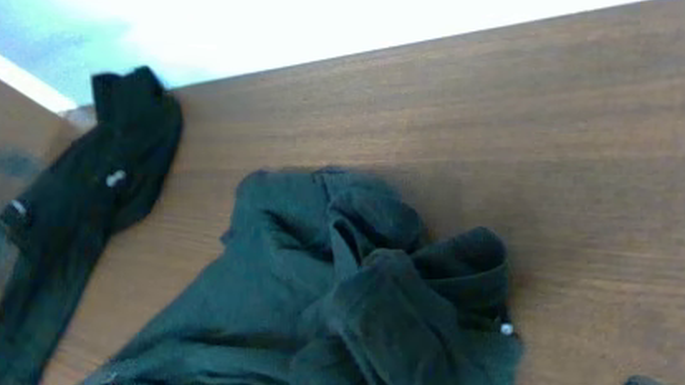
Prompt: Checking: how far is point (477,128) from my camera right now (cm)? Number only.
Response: 45.2

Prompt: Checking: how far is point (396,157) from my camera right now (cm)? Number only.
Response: 49.0

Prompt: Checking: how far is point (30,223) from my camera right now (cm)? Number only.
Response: 86.6

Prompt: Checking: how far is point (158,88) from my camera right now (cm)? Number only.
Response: 83.3

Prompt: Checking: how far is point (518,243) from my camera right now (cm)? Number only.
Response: 37.7

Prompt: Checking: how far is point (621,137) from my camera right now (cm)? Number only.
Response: 37.0

